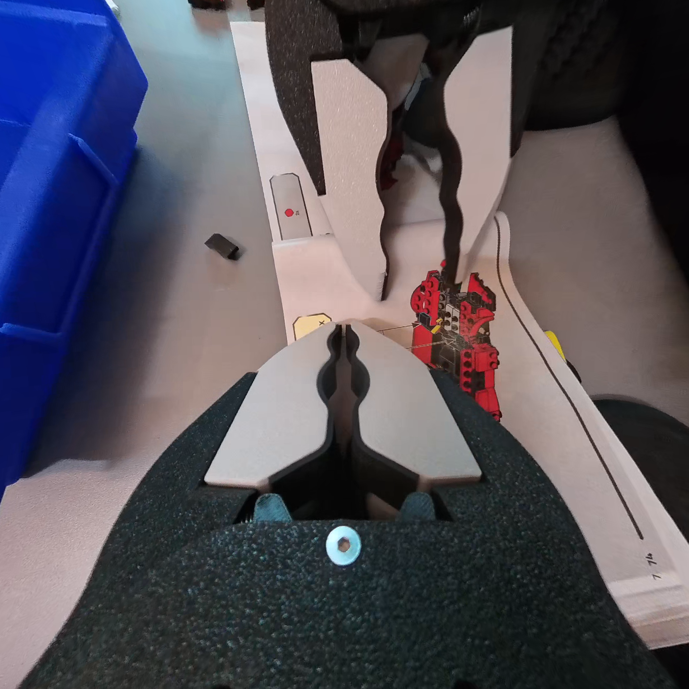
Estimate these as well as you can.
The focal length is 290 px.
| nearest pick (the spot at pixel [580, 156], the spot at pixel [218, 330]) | The spot at pixel [218, 330]. |
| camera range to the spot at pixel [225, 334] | 14.6 cm. |
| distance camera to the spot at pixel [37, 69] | 14.0 cm. |
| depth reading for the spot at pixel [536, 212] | 17.7 cm. |
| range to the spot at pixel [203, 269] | 15.4 cm. |
